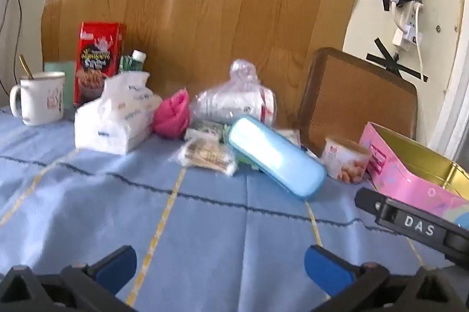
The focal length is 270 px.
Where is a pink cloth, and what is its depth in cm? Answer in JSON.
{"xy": [170, 122], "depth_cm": 38.6}
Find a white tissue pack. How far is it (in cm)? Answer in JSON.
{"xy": [114, 123], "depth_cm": 31.1}
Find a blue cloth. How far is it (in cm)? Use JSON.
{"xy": [37, 203], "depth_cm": 21.3}
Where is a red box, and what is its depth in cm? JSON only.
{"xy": [100, 45], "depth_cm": 42.8}
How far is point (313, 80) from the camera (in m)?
0.56
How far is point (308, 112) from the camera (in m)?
0.59
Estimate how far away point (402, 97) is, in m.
0.57
